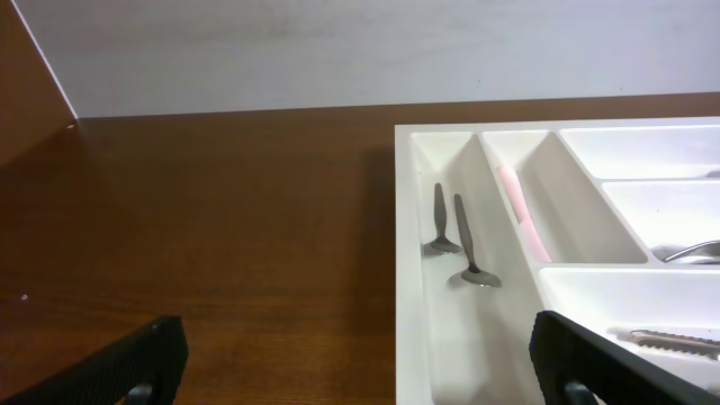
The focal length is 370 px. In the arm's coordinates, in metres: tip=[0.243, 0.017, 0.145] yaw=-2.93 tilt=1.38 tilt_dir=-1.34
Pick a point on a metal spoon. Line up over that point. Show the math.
Metal spoon: pixel (476, 276)
Where the gripper would land: below the picture
Error right in the picture ≈ 0.086 m
Error up in the picture ≈ 0.149 m
Picture right, in the arm's axes = (cos(yaw), sin(yaw)) = (cos(-2.93), sin(-2.93)) = (-0.978, -0.210)
Picture up, in the arm's axes = (-sin(yaw), cos(yaw)) = (0.210, -0.978)
Move = error right × picture right + error up × picture up = 0.086 × (-0.978, -0.210) + 0.149 × (0.210, -0.978) = (-0.053, -0.164) m
Goal = tip + move = (0.243, 0.017) + (-0.053, -0.164) = (0.190, -0.147) m
Distance to move = √((-0.053)² + (-0.164)²) = 0.172 m
Lined up before moving (within 0.02 m)? 0.172 ≥ 0.02, so no
